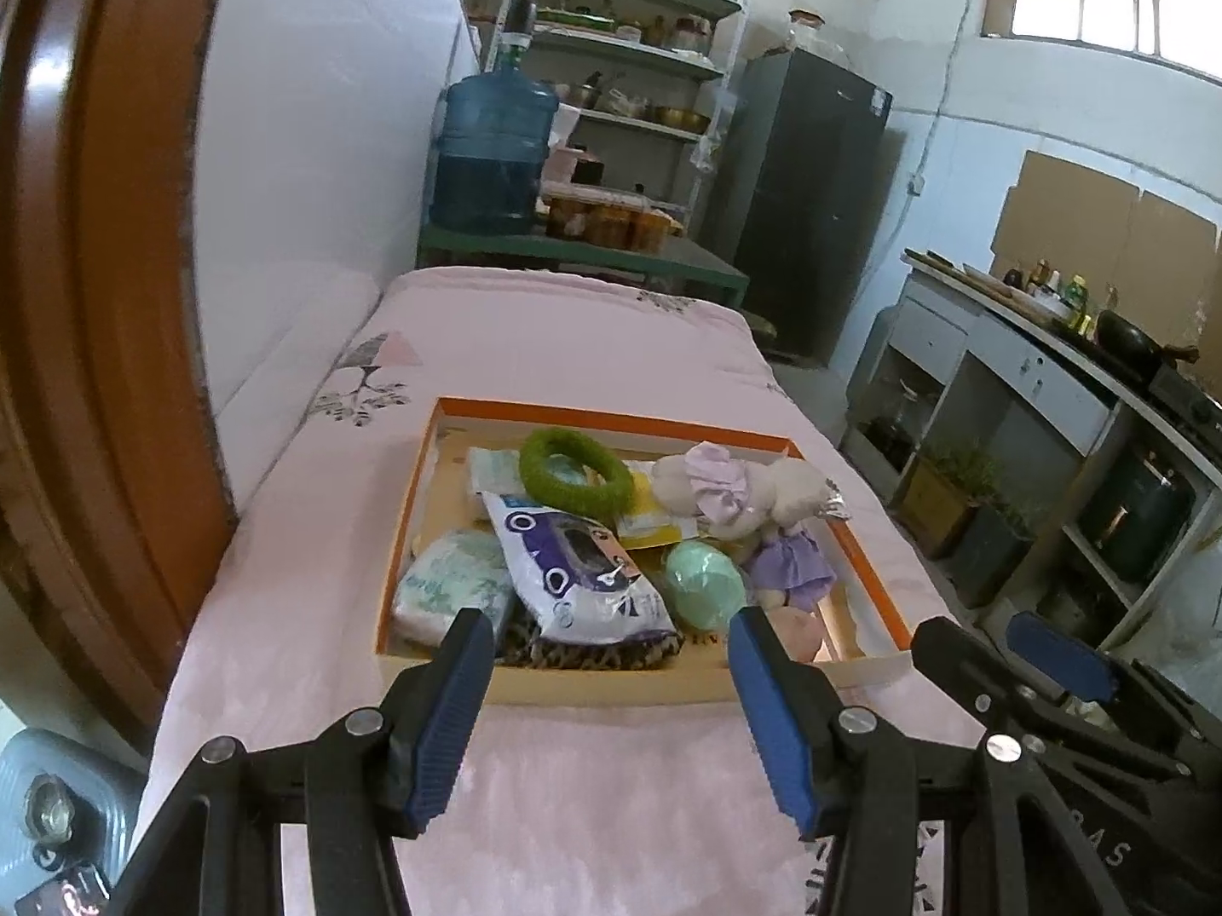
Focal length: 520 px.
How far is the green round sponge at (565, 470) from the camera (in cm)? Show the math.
Real span: about 7.1 cm
Opposite edges: (519, 455), (633, 492)
Apparent span = sqrt((633 - 519)^2 + (492 - 455)^2) = 120 px
Distance from the camera = focal length * real span / apparent span = 520 * 7.1 / 120 = 30.8 cm
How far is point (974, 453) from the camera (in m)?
1.36
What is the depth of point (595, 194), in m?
1.11
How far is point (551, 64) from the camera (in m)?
1.75
